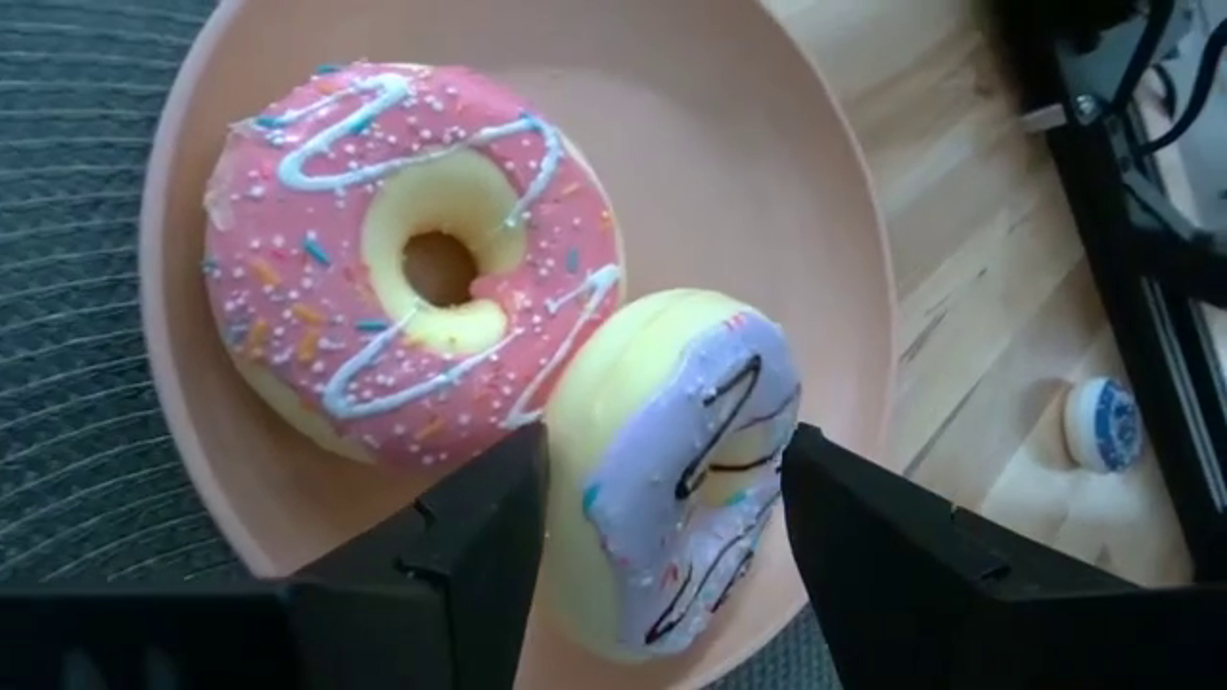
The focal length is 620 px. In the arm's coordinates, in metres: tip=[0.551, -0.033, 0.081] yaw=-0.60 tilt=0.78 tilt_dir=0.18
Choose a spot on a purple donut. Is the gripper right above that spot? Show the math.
Purple donut: at (679, 489)
Spot straight below the gripper: (675, 459)
Error right in the picture ≈ 0.001 m
Error up in the picture ≈ -0.005 m
Picture right, in the arm's axes = (cos(yaw), sin(yaw)) = (cos(-0.60), sin(-0.60)) = (0.825, -0.565)
Picture up, in the arm's axes = (-sin(yaw), cos(yaw)) = (0.565, 0.825)
Move = error right × picture right + error up × picture up = 0.001 × (0.825, -0.565) + (-0.005) × (0.565, 0.825) = (-0.002, -0.005) m
Goal = tip + move = (0.551, -0.033) + (-0.002, -0.005) = (0.549, -0.038) m
Distance to move = √((-0.002)² + (-0.005)²) = 0.005 m
Lined up (within 0.02 m)? 0.005 < 0.02, so yes
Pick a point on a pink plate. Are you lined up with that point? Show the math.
Pink plate: at (825, 230)
Spot straight below the gripper: (675, 459)
Error right in the picture ≈ 0.090 m
Error up in the picture ≈ 0.072 m
Picture right, in the arm's axes = (cos(yaw), sin(yaw)) = (cos(-0.60), sin(-0.60)) = (0.825, -0.565)
Picture up, in the arm's axes = (-sin(yaw), cos(yaw)) = (0.565, 0.825)
Move = error right × picture right + error up × picture up = 0.090 × (0.825, -0.565) + 0.072 × (0.565, 0.825) = (0.115, 0.009) m
Goal = tip + move = (0.551, -0.033) + (0.115, 0.009) = (0.666, -0.024) m
Distance to move = √(0.115² + 0.009²) = 0.115 m
Lined up (within 0.02 m)? 0.115 ≥ 0.02, so no
